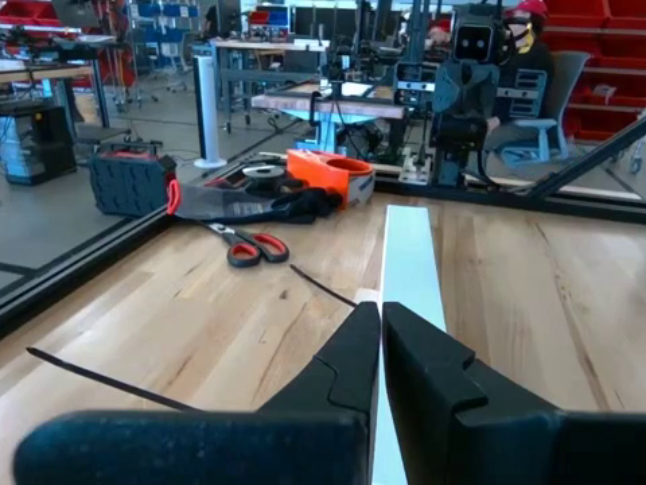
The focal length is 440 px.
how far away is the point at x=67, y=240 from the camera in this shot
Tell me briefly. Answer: Roughly 2.44 meters.
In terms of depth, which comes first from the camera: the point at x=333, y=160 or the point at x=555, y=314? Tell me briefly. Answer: the point at x=555, y=314
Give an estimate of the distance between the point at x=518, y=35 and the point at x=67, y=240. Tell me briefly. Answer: ~2.53 meters
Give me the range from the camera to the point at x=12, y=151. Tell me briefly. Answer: About 3.23 meters from the camera.
